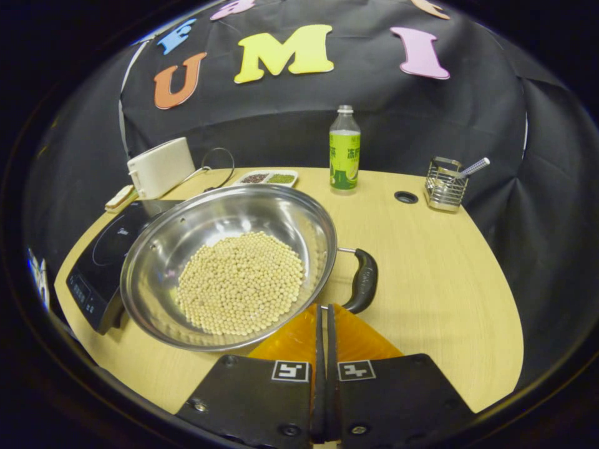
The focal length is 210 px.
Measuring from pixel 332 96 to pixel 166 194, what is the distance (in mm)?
644

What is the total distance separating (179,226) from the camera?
11.62 inches

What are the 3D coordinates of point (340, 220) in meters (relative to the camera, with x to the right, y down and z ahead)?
(0.074, -0.008, 0.355)

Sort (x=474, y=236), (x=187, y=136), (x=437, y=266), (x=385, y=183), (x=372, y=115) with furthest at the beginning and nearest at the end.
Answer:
1. (x=187, y=136)
2. (x=372, y=115)
3. (x=385, y=183)
4. (x=474, y=236)
5. (x=437, y=266)

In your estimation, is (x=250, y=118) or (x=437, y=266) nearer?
(x=437, y=266)

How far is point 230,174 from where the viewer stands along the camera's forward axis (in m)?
0.588

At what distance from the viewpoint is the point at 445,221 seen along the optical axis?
1.048 feet

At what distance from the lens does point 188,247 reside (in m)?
0.293

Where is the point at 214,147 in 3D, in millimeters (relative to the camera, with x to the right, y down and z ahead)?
(-361, -359, 726)

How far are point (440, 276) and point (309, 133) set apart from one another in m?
0.622

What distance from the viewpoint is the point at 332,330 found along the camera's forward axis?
0.103m

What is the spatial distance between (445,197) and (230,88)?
2.648 feet

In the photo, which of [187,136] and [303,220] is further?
[187,136]

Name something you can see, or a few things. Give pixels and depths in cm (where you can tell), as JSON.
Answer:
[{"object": "black induction cooktop", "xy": [98, 262]}, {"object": "steel pot", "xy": [233, 262], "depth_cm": 27.3}, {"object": "wire holder", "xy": [445, 186]}, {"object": "white toaster", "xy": [161, 166], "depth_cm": 49.4}, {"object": "green bottle", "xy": [344, 153], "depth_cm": 36.5}]

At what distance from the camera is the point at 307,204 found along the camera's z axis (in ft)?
0.900

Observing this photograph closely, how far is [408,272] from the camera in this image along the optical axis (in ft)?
0.774

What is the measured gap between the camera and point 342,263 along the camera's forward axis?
26.9cm

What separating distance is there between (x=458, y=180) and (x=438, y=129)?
1.172ft
